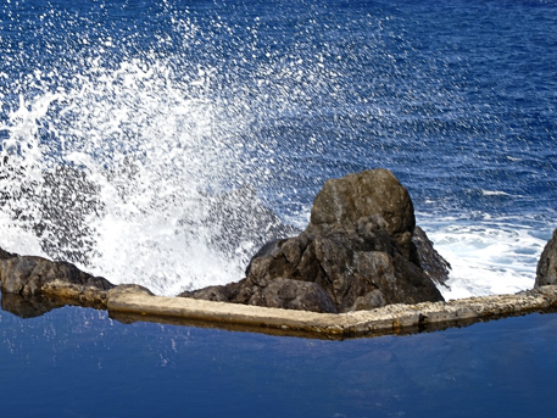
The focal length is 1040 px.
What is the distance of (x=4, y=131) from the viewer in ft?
102

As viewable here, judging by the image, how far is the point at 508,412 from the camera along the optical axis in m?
9.31

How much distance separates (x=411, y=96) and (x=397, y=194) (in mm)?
22495

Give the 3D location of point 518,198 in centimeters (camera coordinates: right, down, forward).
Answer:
(543, -27, 2468)

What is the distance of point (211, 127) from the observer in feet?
98.9

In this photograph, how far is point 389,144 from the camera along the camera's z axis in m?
30.3

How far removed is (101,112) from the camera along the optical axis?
93.7ft

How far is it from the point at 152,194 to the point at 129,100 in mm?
9865

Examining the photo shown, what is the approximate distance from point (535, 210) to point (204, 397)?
1574cm

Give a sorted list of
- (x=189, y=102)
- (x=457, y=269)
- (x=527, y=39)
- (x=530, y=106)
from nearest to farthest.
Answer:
(x=457, y=269) → (x=189, y=102) → (x=530, y=106) → (x=527, y=39)

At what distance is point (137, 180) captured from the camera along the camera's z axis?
64.8 ft

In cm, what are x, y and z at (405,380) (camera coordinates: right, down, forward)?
(115, 158, 996)

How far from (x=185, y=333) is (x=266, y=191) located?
13807mm

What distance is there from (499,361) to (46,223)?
9012 mm

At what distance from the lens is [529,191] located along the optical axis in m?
25.4

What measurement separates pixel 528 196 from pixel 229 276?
10.6 meters

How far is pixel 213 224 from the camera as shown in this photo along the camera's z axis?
60.0 ft

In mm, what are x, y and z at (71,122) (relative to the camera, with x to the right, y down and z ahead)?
(-6032, -2516, 29974)

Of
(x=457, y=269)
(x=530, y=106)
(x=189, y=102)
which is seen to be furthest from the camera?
(x=530, y=106)

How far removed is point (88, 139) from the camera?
88.0 ft

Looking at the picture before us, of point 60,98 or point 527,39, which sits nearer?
point 60,98

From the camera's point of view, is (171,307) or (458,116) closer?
(171,307)

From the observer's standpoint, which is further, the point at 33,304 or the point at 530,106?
the point at 530,106
